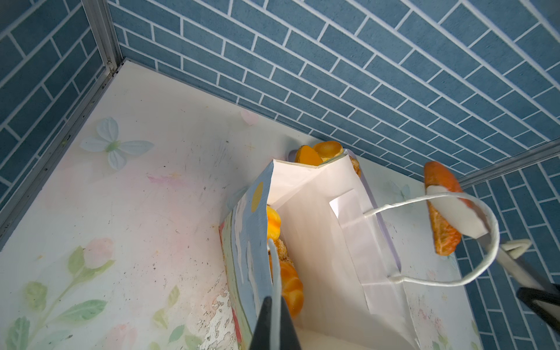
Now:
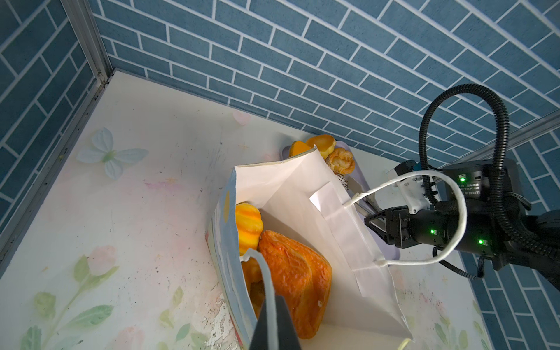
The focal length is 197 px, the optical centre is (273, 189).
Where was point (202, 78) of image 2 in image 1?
[213, 74]
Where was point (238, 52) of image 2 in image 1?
[251, 51]
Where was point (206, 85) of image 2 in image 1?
[216, 82]
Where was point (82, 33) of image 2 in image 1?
[95, 19]
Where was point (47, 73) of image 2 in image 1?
[56, 57]
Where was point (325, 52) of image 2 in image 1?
[339, 58]
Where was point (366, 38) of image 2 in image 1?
[382, 47]
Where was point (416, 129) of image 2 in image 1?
[424, 142]
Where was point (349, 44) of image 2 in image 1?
[364, 52]
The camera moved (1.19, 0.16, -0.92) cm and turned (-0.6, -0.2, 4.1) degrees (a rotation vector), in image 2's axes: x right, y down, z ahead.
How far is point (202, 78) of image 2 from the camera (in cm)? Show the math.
In image 1: (213, 74)
Lens distortion: small, but non-square pixels can throw off triangulation
Depth ≈ 52.6 cm
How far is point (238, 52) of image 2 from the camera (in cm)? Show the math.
In image 1: (251, 51)
Lens distortion: small, but non-square pixels can throw off triangulation
Depth ≈ 46.6 cm
